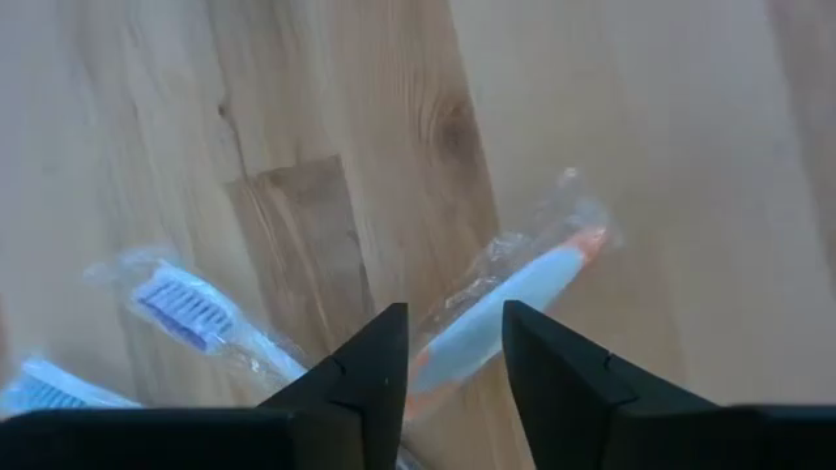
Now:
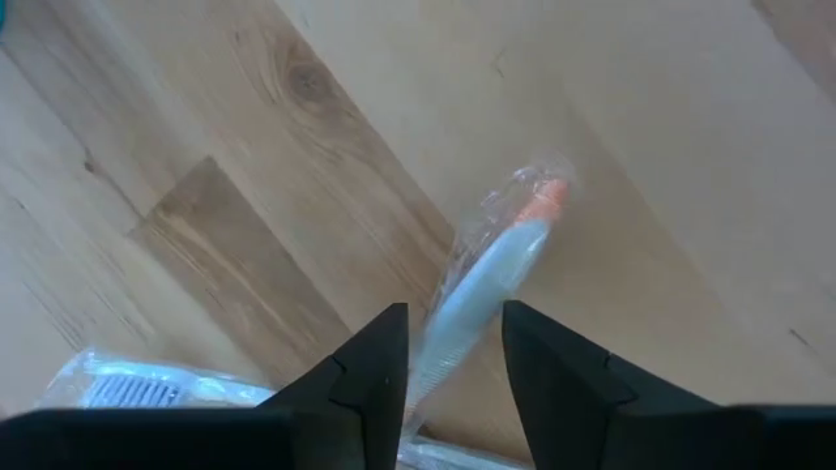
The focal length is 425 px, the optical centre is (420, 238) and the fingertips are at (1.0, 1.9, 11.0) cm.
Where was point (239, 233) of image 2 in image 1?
[329, 230]
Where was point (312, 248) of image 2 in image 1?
[389, 276]
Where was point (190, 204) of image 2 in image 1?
[298, 187]
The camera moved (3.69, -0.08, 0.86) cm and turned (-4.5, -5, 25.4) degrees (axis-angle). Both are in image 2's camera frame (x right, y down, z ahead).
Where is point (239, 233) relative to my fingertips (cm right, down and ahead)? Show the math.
In image 1: (329, 230)
Lens distortion: small
Without the rotation = (329, 230) rotated by (4.5, 5, -25.4) degrees = (364, 229)
Disparity in x = 364 − 239 = 125 px
Pixels from centre = 364 − 420 = -56 px
Depth = (focal length × move right − pixels from centre × move ahead) ÷ disparity = (425 × 3.69 − (-56) × 0.86) ÷ 125 = (1568.25 − (-48.16)) ÷ 125 = 1616.41 ÷ 125 = 12.9 cm
Right of the camera = (x − centre x) × depth ÷ focal length = (239 − 420) × 12.9 ÷ 425 = -5.5 cm
Down from the camera = (y − centre y) × depth ÷ focal length = (233 − 238) × 12.9 ÷ 425 = -0.2 cm
From the fingertips = (right, down, depth) − fingertips = (-5.5, -0.2, 12.9) − (1.0, 1.9, 11.0) = (-6.5, -2.1, 1.9) cm
Would closing now pinch that exact spot? no
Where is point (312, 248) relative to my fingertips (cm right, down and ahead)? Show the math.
In image 1: (389, 276)
Lens distortion: small
Without the rotation = (389, 276) rotated by (4.5, 5, -25.4) degrees = (437, 245)
Disparity in x = 437 − 312 = 125 px
Pixels from centre = 437 − 420 = 17 px
Depth = (focal length × move right − pixels from centre × move ahead) ÷ disparity = (425 × 3.69 − 17 × 0.86) ÷ 125 = (1568.25 − 14.62) ÷ 125 = 1553.63 ÷ 125 = 12.4 cm
Right of the camera = (x − centre x) × depth ÷ focal length = (312 − 420) × 12.4 ÷ 425 = -3.2 cm
Down from the camera = (y − centre y) × depth ÷ focal length = (248 − 238) × 12.4 ÷ 425 = 0.3 cm
From the fingertips = (right, down, depth) − fingertips = (-3.2, 0.3, 12.4) − (1.0, 1.9, 11.0) = (-4.2, -1.6, 1.4) cm
Would closing now pinch that exact spot? no
